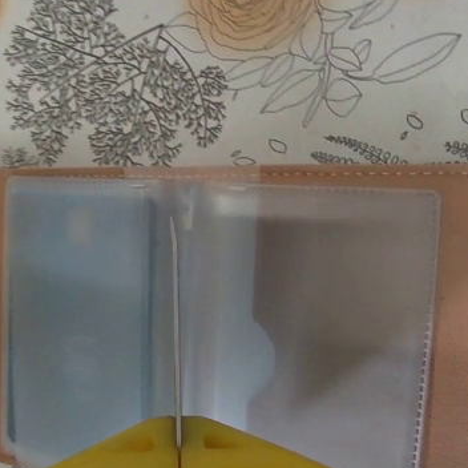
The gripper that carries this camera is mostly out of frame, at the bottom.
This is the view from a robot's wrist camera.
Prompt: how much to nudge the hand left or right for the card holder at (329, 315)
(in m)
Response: right: 0.040 m

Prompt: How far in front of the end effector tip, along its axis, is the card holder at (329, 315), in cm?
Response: 4.7 cm

